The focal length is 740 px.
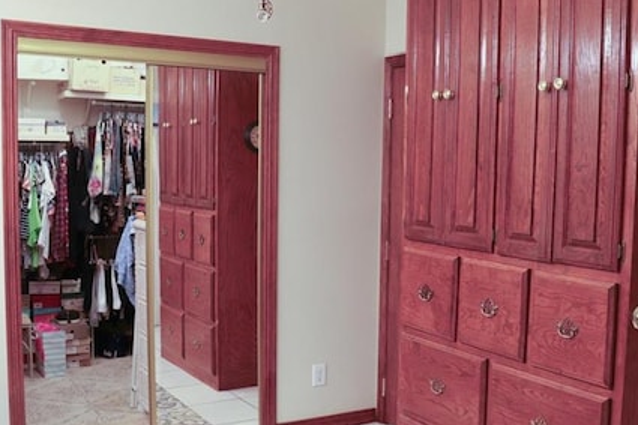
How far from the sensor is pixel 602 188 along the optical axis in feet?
7.58

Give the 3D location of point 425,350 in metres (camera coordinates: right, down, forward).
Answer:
(0.45, 0.58, 3.09)

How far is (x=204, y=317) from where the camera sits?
161 inches

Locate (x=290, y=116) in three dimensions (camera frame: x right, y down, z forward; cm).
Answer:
(-15, -53, 413)

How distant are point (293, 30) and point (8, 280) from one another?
1.94 m

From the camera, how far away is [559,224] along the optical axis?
8.09 ft

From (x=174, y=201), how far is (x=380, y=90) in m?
1.38

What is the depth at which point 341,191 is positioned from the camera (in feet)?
14.2

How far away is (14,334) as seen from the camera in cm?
352

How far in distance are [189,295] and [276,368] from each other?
2.10 feet

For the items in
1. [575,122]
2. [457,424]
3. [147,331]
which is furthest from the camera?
[147,331]

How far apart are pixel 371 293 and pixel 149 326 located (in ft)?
4.29

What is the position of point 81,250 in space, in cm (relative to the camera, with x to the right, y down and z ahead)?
(-122, 20, 392)

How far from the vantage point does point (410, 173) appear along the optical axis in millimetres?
3211

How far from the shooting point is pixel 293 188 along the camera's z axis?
4.16 m

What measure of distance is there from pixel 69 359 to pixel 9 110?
1.35 metres

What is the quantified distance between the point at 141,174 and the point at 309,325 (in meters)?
1.25

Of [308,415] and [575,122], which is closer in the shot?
[575,122]

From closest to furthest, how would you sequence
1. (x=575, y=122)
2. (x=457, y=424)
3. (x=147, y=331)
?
(x=575, y=122) < (x=457, y=424) < (x=147, y=331)

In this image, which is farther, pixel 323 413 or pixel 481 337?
pixel 323 413

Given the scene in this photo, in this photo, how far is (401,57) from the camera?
4304 millimetres

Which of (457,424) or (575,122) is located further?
(457,424)

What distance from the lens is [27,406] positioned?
12.2 feet
